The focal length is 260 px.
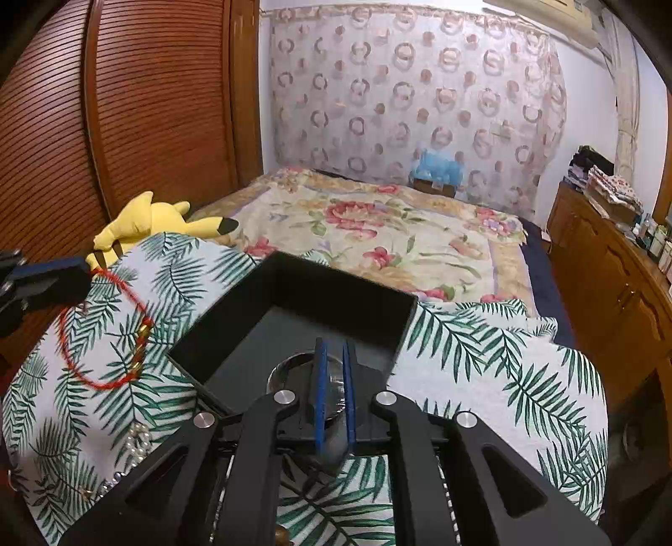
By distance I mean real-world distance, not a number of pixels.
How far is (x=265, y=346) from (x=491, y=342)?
20.9cm

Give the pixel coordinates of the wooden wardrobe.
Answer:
[125,105]

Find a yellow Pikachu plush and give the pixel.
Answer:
[147, 219]

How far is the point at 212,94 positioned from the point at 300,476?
135.1cm

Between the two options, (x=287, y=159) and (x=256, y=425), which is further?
(x=287, y=159)

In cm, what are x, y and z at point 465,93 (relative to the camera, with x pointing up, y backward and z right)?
(130.7, -125.6, 89.7)

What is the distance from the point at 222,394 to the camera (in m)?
0.174

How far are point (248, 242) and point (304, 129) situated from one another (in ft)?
4.975

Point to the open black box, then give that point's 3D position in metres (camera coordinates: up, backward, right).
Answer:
(293,294), at (-0.010, -0.226, -0.036)

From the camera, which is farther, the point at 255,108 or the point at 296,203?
the point at 255,108

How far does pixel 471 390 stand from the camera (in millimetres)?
177

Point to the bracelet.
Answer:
(105, 336)

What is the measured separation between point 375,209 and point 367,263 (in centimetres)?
40.8

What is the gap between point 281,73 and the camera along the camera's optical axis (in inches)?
61.87

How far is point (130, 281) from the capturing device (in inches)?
10.96

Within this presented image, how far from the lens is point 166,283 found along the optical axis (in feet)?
0.905

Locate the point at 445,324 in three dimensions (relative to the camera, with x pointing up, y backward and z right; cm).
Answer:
(-4.0, -22.9, 10.6)

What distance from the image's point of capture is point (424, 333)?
22.3 centimetres

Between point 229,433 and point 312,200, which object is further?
point 312,200

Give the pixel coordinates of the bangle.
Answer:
(290, 365)

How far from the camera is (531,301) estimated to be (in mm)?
655

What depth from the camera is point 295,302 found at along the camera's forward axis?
0.230 m
